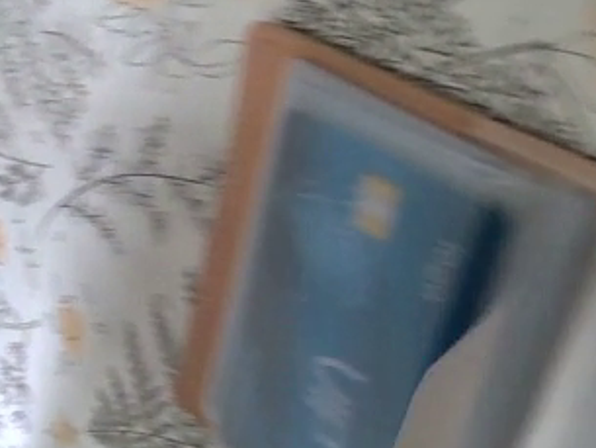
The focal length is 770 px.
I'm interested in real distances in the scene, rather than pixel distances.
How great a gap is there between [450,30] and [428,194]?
3.1 cm

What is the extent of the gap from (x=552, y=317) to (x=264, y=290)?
2.49 inches

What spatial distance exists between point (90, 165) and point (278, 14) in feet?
0.30

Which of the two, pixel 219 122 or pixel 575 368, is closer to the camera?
pixel 575 368

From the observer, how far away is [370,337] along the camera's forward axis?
0.486 ft

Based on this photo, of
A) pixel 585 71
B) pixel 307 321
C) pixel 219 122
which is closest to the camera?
pixel 585 71

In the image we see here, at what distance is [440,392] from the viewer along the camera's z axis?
0.465 ft

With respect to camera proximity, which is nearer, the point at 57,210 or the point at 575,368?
the point at 575,368

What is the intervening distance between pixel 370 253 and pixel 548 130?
39 millimetres

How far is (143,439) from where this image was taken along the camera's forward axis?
0.767 feet

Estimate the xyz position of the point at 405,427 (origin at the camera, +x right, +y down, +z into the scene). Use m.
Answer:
(0.020, 0.039, 0.145)

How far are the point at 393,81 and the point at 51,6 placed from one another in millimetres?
134

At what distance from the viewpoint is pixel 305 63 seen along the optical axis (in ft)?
0.53

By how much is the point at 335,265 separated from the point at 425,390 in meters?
0.03

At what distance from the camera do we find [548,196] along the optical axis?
130mm

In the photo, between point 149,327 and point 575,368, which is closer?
point 575,368

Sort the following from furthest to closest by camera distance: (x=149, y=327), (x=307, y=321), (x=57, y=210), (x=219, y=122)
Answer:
(x=57, y=210) > (x=149, y=327) > (x=219, y=122) > (x=307, y=321)

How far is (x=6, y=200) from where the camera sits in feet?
0.90

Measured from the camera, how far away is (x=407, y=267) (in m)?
0.14

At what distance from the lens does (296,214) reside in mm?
159

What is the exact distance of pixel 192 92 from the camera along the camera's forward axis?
19.1 cm

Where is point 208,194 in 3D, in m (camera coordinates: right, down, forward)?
(-0.023, -0.007, 0.193)

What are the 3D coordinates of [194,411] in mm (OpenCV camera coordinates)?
(-29, 52, 212)
